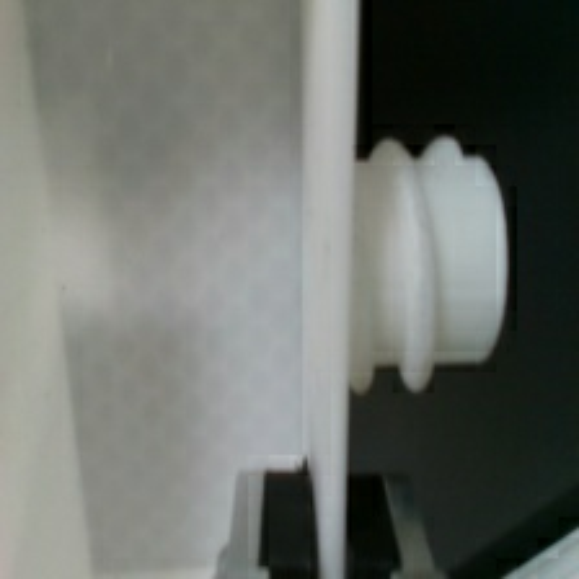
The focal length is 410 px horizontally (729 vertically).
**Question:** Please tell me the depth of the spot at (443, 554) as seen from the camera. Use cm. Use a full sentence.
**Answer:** The camera sees the spot at (443, 554) at a depth of 12.4cm.

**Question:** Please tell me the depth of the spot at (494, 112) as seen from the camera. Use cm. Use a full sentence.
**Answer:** The camera sees the spot at (494, 112) at a depth of 10.1cm.

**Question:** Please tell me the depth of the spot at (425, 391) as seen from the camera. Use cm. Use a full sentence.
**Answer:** The camera sees the spot at (425, 391) at a depth of 11.3cm.

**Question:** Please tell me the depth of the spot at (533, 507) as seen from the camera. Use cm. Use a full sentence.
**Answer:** The camera sees the spot at (533, 507) at a depth of 12.3cm.

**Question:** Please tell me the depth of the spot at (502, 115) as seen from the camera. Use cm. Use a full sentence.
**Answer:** The camera sees the spot at (502, 115) at a depth of 10.1cm.

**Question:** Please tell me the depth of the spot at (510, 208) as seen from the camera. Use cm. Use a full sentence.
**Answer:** The camera sees the spot at (510, 208) at a depth of 10.6cm.

